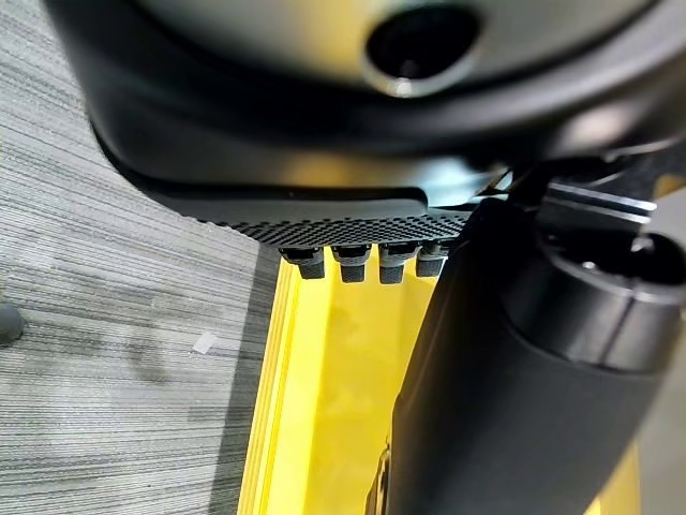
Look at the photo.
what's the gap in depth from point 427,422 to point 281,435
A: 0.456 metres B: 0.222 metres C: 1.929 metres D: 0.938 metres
A: 0.456 metres
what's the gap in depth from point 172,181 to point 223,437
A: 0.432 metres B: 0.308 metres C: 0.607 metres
C: 0.607 metres
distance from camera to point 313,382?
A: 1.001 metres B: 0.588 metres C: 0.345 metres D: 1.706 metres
B: 0.588 metres
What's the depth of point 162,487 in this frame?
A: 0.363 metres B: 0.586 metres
B: 0.586 metres
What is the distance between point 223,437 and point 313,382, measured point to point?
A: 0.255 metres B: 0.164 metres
A: 0.255 metres
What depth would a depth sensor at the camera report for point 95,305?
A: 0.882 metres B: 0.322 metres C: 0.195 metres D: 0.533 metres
D: 0.533 metres
